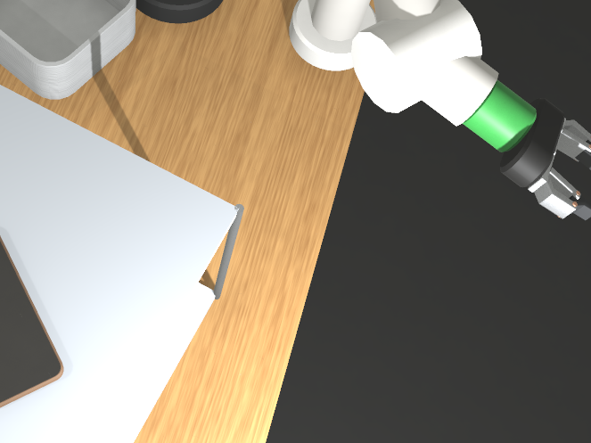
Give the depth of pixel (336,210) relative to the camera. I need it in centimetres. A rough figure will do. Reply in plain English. Pixel (336,210) lies at roughly 202 centimetres from the camera.
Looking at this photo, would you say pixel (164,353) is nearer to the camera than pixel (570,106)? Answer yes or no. yes
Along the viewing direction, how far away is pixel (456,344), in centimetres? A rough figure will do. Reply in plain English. In camera coordinates, pixel (456,344) has a depth of 194 centimetres.
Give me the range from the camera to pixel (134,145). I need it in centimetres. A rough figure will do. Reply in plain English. The picture puts pixel (134,145) at a depth of 110 centimetres.
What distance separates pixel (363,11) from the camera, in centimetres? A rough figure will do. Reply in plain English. In camera coordinates, pixel (363,11) has a depth of 112 centimetres.
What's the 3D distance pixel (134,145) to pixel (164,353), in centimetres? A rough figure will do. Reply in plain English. The distance from pixel (134,145) to pixel (164,353) is 25 centimetres.
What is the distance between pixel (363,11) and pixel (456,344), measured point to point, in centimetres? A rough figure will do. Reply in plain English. A straight line from pixel (363,11) to pixel (456,344) would be 99 centimetres long.
